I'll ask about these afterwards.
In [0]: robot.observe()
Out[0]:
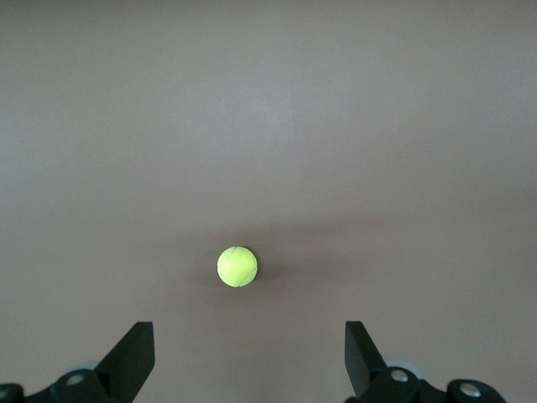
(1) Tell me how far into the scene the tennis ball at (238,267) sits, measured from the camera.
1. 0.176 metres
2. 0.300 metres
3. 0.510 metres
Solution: 3.
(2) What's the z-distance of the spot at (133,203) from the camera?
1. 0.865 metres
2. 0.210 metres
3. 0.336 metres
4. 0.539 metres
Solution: 4.
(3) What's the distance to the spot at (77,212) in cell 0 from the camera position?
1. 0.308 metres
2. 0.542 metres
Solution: 2.
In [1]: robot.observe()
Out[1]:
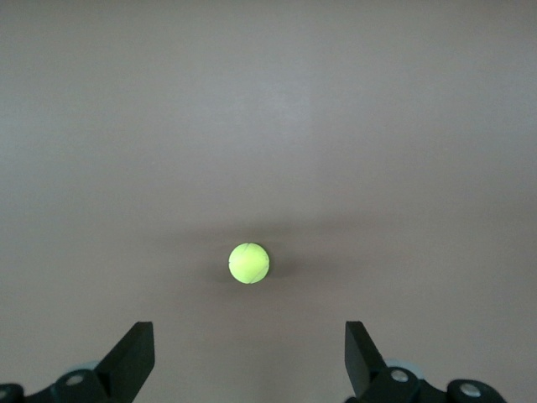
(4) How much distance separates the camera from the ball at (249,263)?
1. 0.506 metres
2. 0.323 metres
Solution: 1.
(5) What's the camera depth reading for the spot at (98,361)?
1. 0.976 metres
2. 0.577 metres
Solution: 2.
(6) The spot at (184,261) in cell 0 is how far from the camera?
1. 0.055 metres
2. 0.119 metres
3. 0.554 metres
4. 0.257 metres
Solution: 3.
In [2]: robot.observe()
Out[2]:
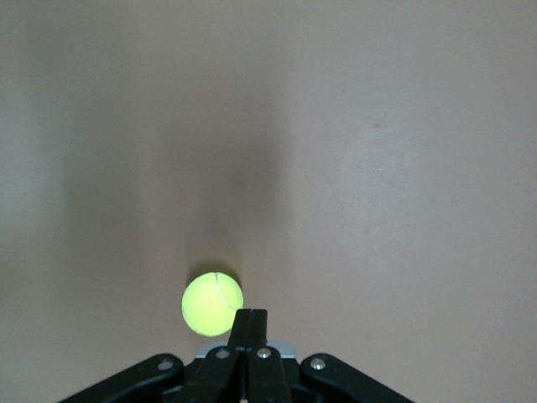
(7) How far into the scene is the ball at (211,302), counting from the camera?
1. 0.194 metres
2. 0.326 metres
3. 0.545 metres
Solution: 2.
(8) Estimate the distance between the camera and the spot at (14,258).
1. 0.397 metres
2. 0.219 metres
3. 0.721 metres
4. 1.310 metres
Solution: 1.
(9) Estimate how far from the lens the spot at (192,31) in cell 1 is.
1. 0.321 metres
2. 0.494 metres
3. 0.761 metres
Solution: 2.
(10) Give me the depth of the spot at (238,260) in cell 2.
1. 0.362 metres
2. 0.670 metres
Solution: 1.
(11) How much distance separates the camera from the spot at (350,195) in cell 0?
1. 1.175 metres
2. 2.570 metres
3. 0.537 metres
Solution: 3.
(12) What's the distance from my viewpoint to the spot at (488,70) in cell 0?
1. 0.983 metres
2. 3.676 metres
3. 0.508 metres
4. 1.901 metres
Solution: 3.
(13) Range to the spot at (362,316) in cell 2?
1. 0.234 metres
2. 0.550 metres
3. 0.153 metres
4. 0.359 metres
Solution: 4.
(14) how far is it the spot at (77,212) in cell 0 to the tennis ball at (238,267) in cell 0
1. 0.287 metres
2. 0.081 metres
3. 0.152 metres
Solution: 1.
